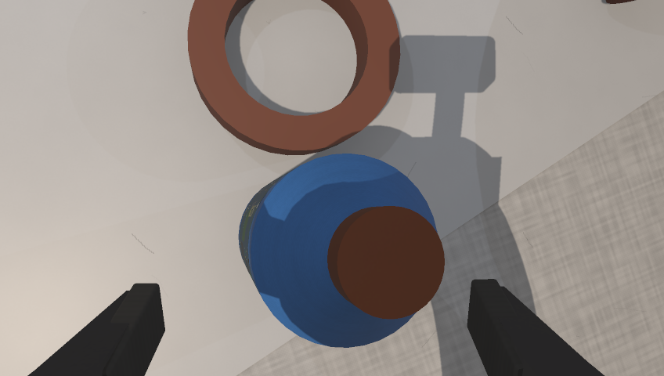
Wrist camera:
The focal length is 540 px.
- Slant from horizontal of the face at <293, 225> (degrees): 57
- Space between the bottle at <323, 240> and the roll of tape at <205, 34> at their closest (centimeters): 1
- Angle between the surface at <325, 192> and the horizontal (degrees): 56
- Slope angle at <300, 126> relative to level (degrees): 0
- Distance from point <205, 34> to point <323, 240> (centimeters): 16
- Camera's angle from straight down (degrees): 12
